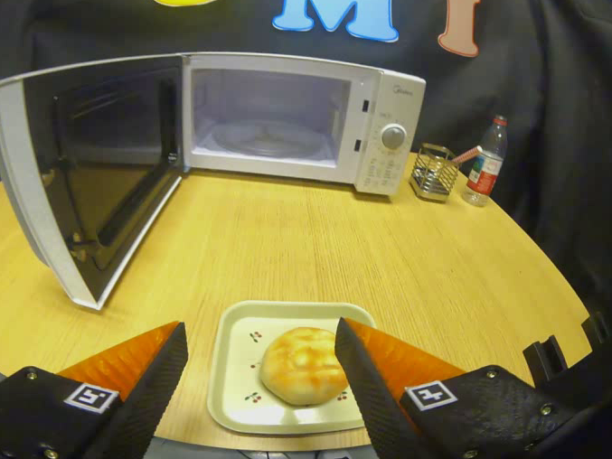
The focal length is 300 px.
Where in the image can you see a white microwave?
(300, 123)

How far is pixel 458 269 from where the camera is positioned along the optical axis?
37.8 cm

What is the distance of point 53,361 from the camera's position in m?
0.168

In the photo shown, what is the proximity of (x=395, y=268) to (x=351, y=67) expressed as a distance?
33.4 centimetres

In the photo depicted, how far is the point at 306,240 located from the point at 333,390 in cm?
23.6

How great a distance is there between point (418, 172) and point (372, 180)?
0.150 metres

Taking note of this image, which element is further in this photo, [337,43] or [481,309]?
[337,43]

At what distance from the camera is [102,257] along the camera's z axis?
0.222 metres

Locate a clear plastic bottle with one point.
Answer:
[487, 163]

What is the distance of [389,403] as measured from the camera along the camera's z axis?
76 millimetres

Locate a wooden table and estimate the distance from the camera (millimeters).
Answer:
(256, 253), 346 millimeters

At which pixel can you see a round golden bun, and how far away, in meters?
(304, 365), 0.183 meters

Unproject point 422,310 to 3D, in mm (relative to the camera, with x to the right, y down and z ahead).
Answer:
(135, 106, 308)

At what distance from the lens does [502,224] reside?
515mm

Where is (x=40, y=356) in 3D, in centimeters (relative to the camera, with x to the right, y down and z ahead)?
(-24.0, 14.8, 16.6)

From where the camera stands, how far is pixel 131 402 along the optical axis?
0.214ft

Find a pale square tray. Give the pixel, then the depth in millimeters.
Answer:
[237,361], 224 millimeters

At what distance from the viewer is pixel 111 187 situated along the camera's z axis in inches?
9.23

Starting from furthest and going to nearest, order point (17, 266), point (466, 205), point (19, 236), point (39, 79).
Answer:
point (466, 205)
point (19, 236)
point (17, 266)
point (39, 79)

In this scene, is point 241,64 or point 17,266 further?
point 241,64

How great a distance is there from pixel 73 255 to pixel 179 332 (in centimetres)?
13.3

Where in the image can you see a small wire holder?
(434, 172)

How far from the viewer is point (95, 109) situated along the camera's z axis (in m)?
0.178
